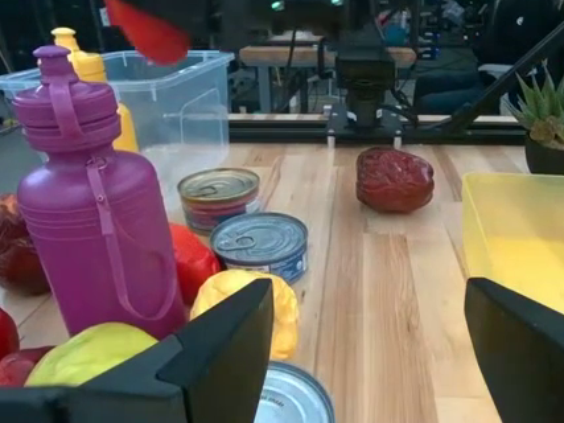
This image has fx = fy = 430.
By how much, and which way, is the container located at 184,115 off to the side of the gripper, in m?
Answer: left 0.180
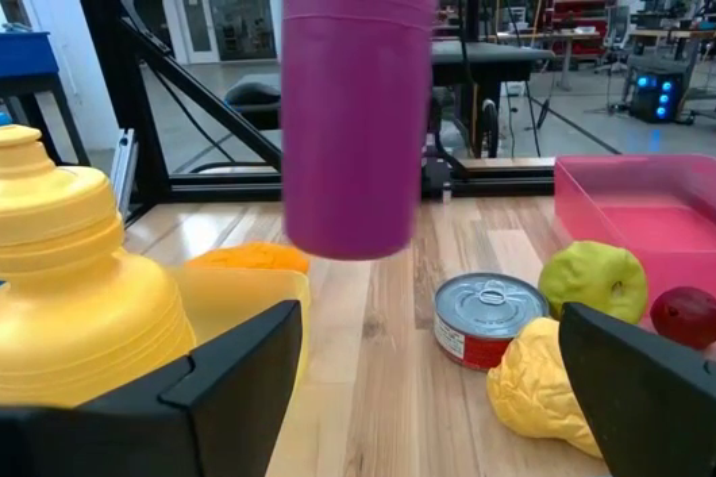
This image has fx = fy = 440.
By how much, and which way, is the green apple off to the side of the gripper, in m?
Answer: right 0.130
